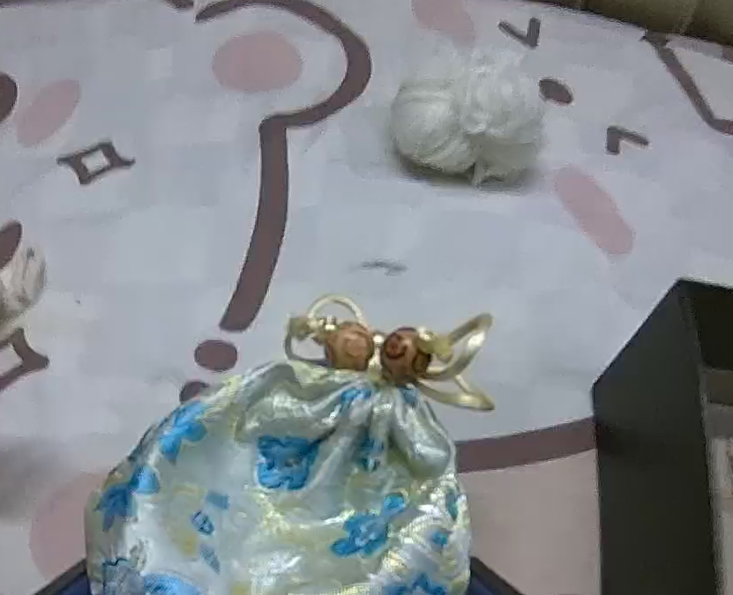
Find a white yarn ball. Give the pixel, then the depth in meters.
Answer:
(466, 119), 0.254 meters

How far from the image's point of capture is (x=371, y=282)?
0.245 metres

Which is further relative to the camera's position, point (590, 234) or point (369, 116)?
point (369, 116)

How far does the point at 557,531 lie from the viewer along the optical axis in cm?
20.0

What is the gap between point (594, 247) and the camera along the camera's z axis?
266 mm

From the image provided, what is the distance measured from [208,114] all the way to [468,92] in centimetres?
11.8

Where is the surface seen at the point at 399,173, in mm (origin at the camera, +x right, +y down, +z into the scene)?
(14, -53, 277)

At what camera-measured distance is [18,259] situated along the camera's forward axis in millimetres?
241

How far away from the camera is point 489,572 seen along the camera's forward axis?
0.118 metres

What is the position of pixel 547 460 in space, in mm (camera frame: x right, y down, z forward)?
(63, 54, 214)

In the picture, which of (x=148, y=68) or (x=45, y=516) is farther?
(x=148, y=68)

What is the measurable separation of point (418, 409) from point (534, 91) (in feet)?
0.599

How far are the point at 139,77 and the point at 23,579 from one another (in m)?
0.239

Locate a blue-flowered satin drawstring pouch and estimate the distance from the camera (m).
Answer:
(280,555), 0.113 m

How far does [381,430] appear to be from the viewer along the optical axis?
0.405 feet

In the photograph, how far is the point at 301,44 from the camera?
317 millimetres

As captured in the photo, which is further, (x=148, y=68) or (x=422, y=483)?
(x=148, y=68)

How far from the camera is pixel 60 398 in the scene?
212 millimetres

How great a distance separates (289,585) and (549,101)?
275 millimetres
